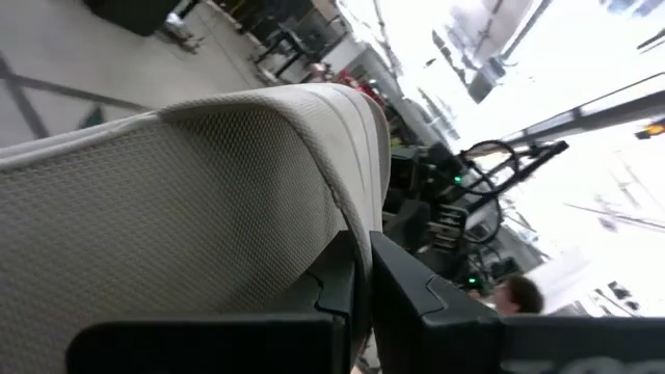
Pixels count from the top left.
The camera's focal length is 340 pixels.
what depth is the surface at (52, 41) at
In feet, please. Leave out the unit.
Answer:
7.3
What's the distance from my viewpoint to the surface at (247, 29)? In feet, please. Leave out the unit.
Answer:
17.3
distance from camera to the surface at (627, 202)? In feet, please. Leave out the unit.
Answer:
12.4
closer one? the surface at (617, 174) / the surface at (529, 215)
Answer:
surface at (617, 174)
